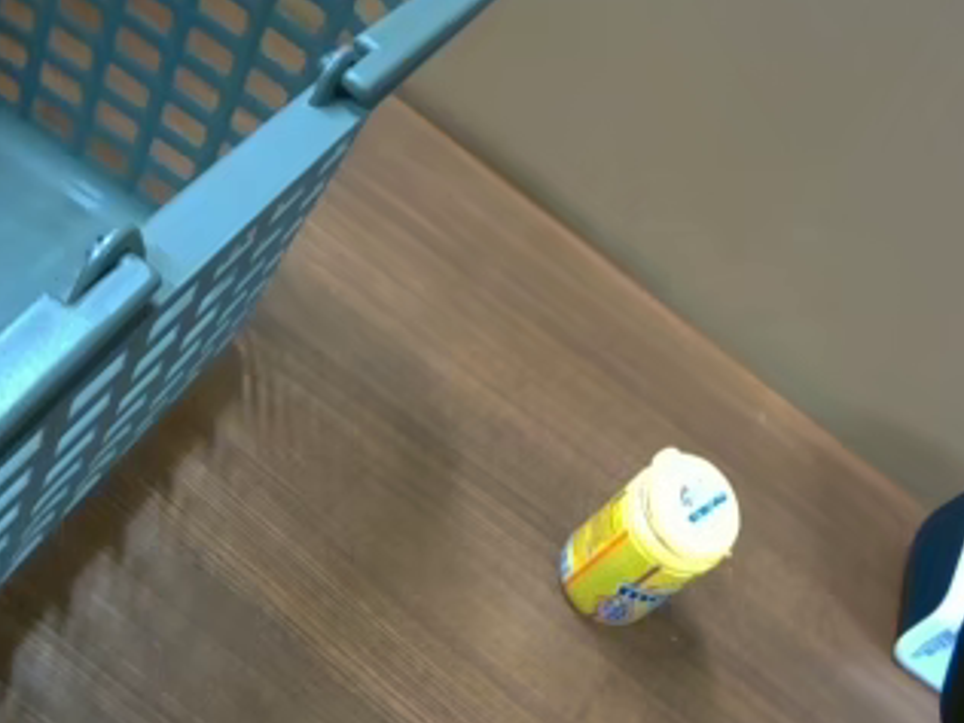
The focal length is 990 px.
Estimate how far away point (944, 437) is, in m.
0.689
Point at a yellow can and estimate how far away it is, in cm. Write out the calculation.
Pixel: (657, 538)
Edges: (612, 501), (686, 582)
Size in pixels = √((686 − 612)² + (582 − 501)²) = 110 px
True size ≈ 5.2 cm
Depth = focal length × true size / size in pixels = 990 × 5.2 / 110 = 46.8 cm
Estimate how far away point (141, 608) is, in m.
0.438
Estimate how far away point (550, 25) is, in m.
0.677
